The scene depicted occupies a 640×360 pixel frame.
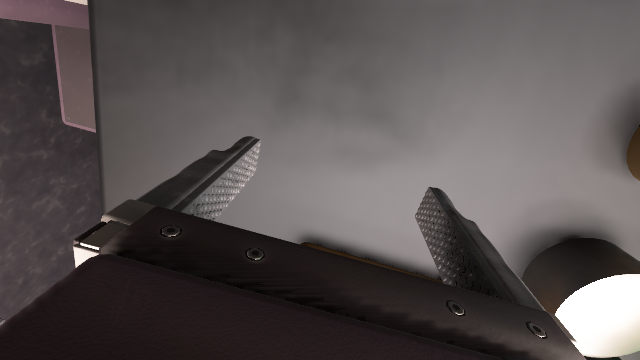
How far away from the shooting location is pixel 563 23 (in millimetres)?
196

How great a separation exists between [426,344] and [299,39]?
215 millimetres

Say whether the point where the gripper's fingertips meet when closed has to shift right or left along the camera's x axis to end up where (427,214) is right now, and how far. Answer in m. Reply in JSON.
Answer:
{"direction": "right", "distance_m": 0.052}

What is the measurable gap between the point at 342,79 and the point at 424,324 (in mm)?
196

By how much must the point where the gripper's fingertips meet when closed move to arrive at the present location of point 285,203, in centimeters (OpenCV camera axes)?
(-4.6, 2.3, 8.6)

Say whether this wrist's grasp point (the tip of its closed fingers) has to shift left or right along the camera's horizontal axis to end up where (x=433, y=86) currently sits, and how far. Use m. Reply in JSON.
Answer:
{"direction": "right", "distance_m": 0.075}

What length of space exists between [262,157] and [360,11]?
140 millimetres

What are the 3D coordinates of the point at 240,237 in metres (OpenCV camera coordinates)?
(-0.020, 0.015, 0.072)

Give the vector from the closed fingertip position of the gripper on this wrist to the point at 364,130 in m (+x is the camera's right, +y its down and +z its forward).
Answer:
(0.024, -0.041, 0.052)

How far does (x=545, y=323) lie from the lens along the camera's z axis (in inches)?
2.84

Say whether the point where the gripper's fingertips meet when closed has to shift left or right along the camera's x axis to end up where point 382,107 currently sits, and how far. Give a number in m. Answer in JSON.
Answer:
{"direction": "right", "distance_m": 0.037}

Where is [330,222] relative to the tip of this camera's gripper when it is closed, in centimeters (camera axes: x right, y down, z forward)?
(-0.3, 4.2, 9.0)

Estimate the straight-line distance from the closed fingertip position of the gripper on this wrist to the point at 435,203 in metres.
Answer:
0.060

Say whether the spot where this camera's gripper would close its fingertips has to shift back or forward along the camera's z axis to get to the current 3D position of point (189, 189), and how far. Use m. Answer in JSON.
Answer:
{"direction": "back", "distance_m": 0.081}

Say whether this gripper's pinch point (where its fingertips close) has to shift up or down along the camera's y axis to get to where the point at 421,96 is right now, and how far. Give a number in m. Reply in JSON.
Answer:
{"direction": "up", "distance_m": 0.065}

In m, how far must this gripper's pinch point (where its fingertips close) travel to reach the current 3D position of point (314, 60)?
0.100

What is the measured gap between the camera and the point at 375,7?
0.202 metres

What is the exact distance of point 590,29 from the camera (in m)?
0.196

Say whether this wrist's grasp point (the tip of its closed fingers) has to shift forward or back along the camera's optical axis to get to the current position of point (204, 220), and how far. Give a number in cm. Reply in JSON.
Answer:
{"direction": "back", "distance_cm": 11.1}

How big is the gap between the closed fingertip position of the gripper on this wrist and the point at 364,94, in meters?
0.082
